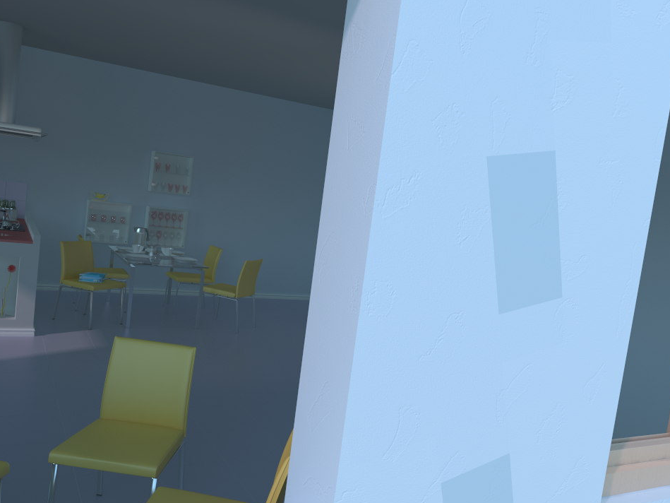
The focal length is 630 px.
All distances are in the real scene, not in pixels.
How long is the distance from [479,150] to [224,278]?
676cm

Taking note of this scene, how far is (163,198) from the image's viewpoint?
285 inches

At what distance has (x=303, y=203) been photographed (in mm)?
8084

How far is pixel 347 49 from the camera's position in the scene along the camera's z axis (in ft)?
4.03

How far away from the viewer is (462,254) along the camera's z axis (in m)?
1.21

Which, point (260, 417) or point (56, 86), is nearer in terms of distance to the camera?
point (260, 417)

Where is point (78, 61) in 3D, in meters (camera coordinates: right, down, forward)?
(-2.70, -2.00, 6.64)

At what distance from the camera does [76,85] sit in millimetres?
6667

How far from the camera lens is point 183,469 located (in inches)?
103

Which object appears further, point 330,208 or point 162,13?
point 162,13

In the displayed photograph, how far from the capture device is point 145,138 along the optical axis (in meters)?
7.07

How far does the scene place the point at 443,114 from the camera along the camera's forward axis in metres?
1.14

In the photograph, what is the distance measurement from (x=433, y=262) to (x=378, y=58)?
38 centimetres

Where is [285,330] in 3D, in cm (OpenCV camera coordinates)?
(-50, 80, 629)

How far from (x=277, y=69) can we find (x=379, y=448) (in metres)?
5.18

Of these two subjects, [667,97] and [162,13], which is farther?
[162,13]

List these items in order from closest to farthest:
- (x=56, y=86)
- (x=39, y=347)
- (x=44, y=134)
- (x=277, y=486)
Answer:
(x=277, y=486) < (x=39, y=347) < (x=44, y=134) < (x=56, y=86)

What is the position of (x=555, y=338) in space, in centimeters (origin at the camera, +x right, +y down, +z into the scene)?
(48, 19, 136)

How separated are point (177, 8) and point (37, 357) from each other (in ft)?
8.56

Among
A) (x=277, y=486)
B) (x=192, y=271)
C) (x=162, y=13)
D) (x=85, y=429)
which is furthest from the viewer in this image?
(x=192, y=271)

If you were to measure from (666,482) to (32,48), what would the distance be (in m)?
6.75

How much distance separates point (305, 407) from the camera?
128cm

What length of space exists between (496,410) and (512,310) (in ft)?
0.70
